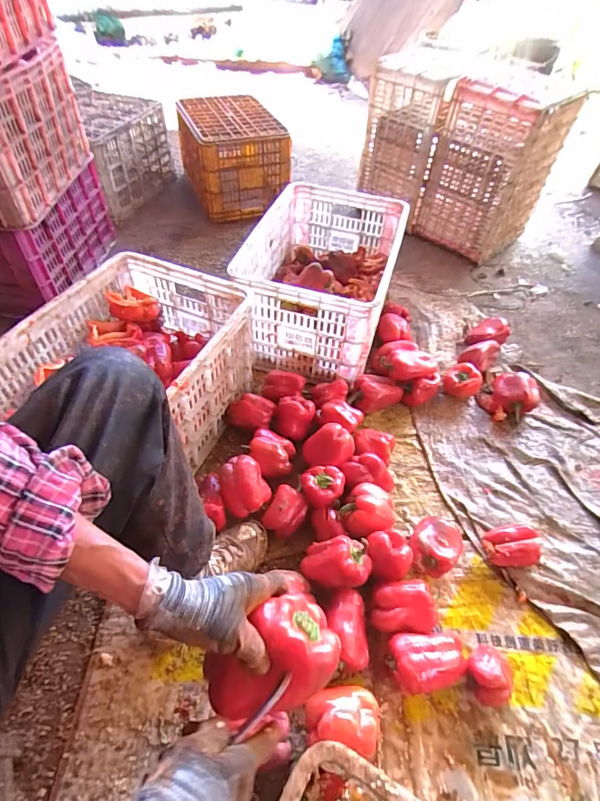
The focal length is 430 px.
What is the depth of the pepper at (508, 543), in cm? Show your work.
Opposite edges: (482, 545), (541, 545)
True size: about 11.6 cm
Size in pixels = 541 - 482 = 59 px
Distance from the camera = focal length * true size / size in pixels = 430 * 11.6 / 59 = 84.5 cm
